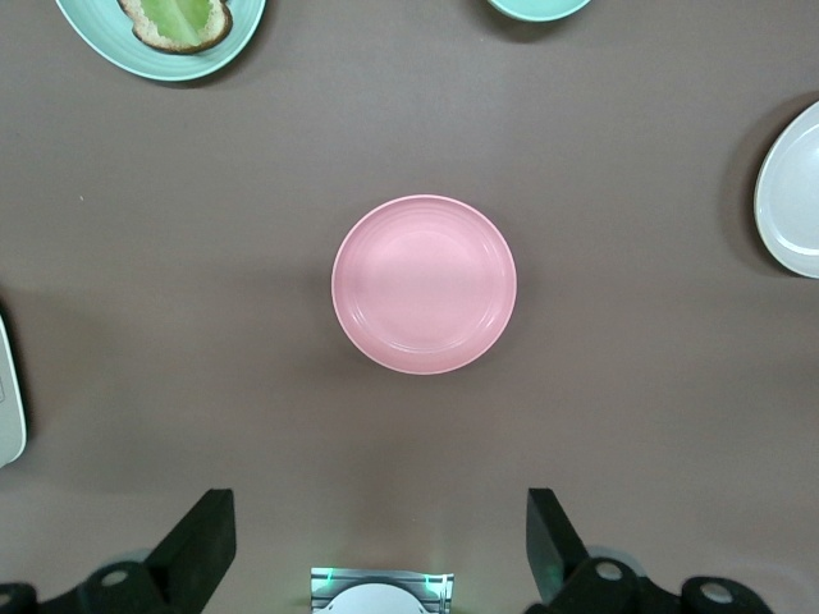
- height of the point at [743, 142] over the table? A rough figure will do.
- 0 cm
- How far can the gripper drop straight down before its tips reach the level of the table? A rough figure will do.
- 40 cm
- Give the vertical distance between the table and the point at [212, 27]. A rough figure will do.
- 2 cm
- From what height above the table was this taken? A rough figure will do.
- 54 cm
